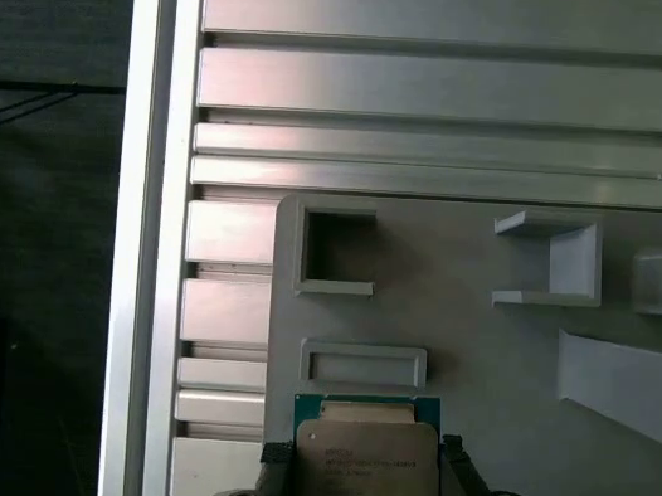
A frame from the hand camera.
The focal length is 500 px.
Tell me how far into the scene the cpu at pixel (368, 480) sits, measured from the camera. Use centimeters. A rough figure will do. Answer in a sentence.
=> The range from the camera to the cpu at pixel (368, 480) is 15 cm.
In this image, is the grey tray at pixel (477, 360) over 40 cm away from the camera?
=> no
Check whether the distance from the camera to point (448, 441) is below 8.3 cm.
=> no
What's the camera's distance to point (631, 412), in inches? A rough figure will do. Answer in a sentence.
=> Point (631, 412) lies at roughly 7 in from the camera.
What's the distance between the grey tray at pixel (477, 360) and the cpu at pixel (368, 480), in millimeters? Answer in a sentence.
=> The cpu at pixel (368, 480) lies at a distance from the grey tray at pixel (477, 360) of about 112 mm.
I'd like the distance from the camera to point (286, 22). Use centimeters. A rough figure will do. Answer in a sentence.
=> Seen from the camera, point (286, 22) lies at a depth of 26 cm.
